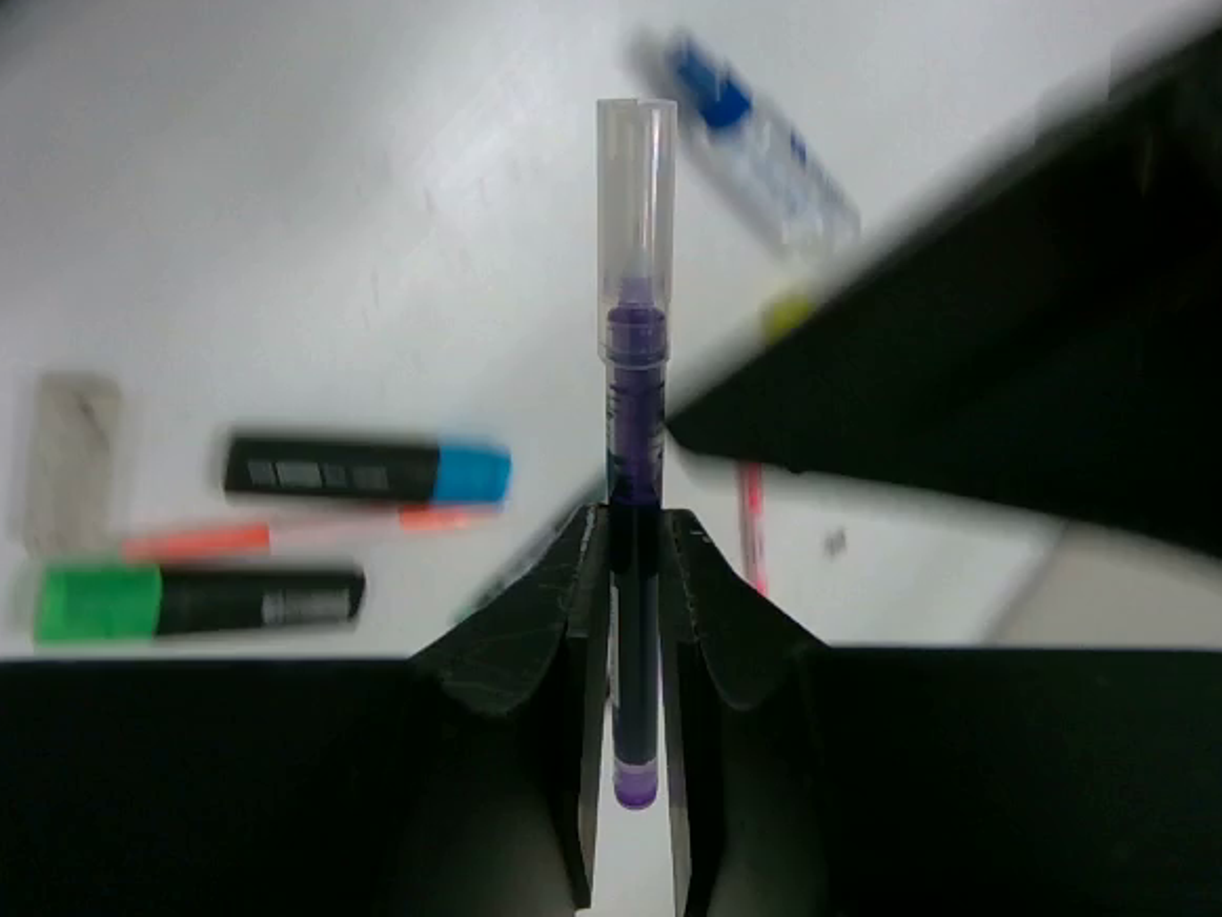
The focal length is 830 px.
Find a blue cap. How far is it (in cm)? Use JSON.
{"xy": [720, 102], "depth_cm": 32.5}
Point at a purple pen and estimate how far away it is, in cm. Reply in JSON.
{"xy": [636, 465], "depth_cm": 14.0}
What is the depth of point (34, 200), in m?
0.23
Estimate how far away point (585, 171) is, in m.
0.33
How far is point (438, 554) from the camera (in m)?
0.35
